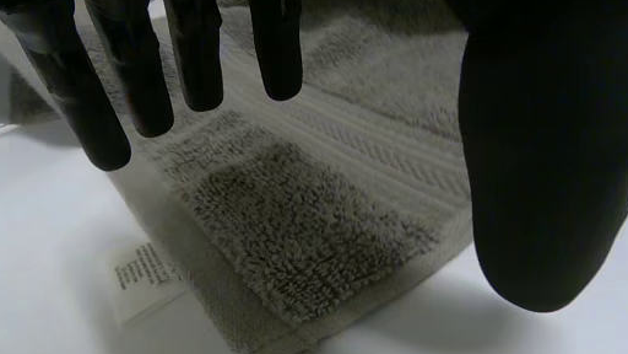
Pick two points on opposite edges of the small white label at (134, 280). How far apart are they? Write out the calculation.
Actual size ≈ 2.6 cm
Endpoints: (110, 293), (170, 263)
Apparent size = √((170 − 110)² + (293 − 263)²) = 67 px
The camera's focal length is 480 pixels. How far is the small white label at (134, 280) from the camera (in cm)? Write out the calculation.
Distance from the camera = focal length × actual size ÷ apparent size = 480 × 2.6 ÷ 67 = 18.6 cm
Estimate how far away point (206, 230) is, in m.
0.189
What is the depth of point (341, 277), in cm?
16.0
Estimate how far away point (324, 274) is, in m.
0.162
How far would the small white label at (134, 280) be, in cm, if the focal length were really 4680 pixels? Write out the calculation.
Distance from the camera = focal length × actual size ÷ apparent size = 4680 × 2.6 ÷ 67 = 181.6 cm
